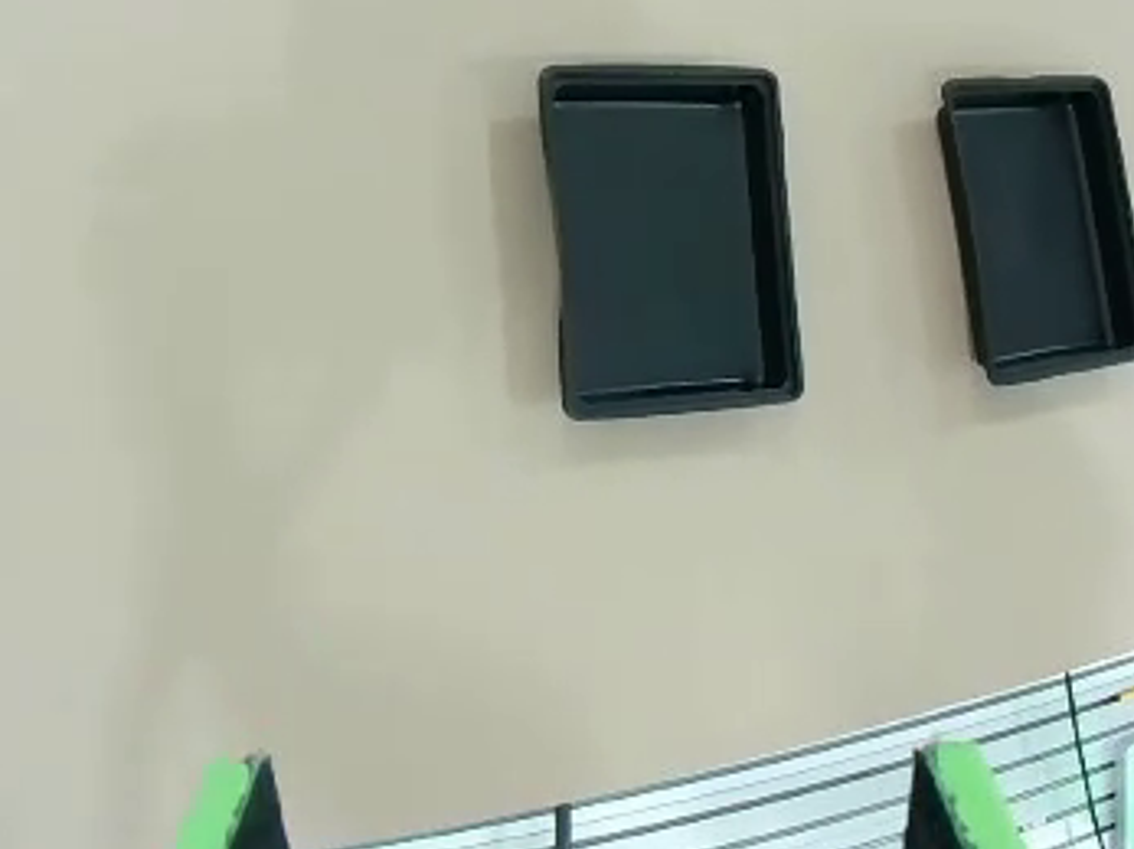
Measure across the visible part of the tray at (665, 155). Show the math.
Actual span ~ 12.8 cm
Edges: (560, 244), (784, 227)
Apparent span = sqrt((784 - 560)**2 + (244 - 227)**2) = 225 px
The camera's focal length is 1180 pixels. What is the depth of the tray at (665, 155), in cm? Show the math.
Distance = focal length * actual span / apparent span = 1180 * 12.8 / 225 = 67.1 cm
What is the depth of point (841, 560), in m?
0.69
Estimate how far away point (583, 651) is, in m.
0.65
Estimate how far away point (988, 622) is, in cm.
72.4
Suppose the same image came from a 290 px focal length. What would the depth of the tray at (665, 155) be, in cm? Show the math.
Distance = focal length * actual span / apparent span = 290 * 12.8 / 225 = 16.5 cm
